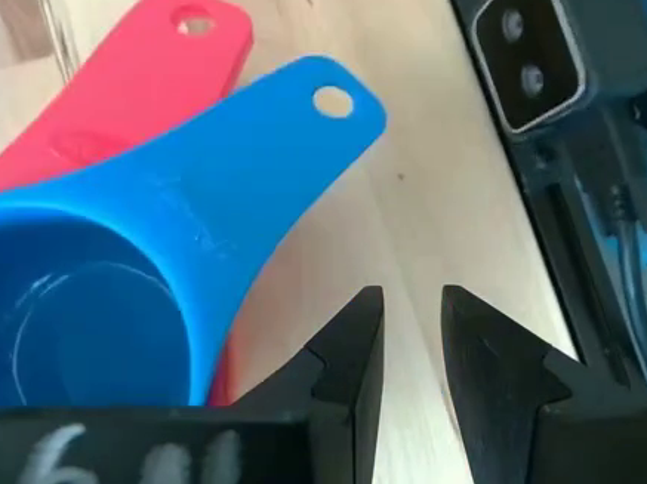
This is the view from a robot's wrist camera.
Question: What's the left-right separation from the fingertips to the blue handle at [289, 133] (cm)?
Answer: left 3.0 cm

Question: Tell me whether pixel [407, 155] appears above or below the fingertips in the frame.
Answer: above

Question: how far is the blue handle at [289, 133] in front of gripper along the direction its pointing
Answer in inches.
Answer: roughly 0.7 in

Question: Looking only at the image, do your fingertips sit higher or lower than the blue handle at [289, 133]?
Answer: lower

